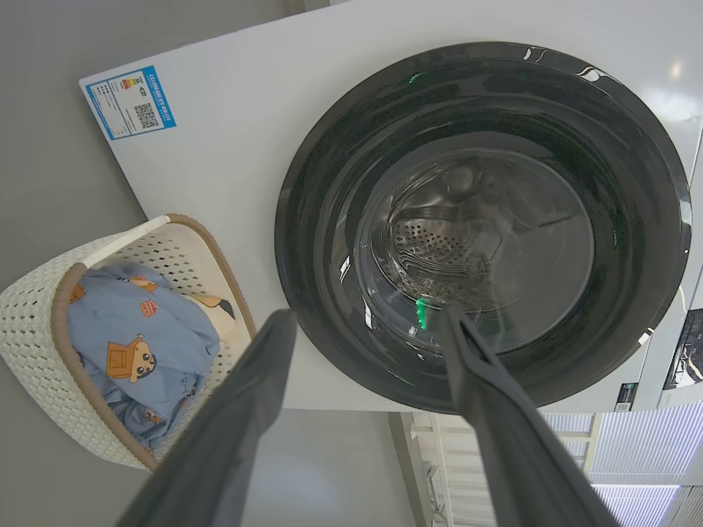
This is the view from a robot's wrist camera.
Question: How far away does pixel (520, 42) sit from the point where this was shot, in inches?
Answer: 12.0

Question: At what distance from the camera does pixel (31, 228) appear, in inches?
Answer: 15.6

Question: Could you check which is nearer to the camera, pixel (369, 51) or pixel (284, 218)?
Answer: pixel (369, 51)

